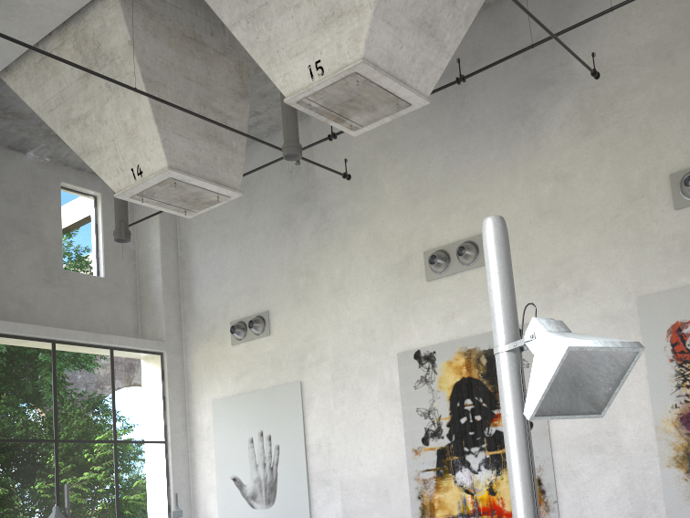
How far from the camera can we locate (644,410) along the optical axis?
31.1 feet

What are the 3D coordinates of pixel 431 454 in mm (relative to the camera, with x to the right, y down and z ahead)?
(1245, 2814, 11323)

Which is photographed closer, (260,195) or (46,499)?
(260,195)

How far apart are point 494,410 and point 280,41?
5.42 m

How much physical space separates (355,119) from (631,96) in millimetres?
3697

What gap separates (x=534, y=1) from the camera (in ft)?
38.4

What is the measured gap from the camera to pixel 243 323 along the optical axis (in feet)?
49.4

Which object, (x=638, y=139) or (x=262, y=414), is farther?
(x=262, y=414)

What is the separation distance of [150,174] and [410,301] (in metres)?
4.17

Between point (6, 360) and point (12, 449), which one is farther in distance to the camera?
point (6, 360)

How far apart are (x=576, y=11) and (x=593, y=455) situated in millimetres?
5921

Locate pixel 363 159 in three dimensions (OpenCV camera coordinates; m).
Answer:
(0.31, -1.56, 13.27)

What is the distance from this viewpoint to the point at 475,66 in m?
12.2

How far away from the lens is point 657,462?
9229 millimetres

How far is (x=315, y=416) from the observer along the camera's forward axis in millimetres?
13549

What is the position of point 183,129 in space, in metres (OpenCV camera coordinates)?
(-1.98, -1.57, 10.46)

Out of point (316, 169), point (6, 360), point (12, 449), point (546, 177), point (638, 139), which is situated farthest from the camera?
point (6, 360)

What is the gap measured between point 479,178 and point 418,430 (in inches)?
148

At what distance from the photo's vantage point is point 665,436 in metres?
9.22

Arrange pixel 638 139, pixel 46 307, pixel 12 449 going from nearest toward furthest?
pixel 638 139 → pixel 46 307 → pixel 12 449

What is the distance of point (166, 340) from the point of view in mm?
15870

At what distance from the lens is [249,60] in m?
11.8

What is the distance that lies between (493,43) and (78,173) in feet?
28.4
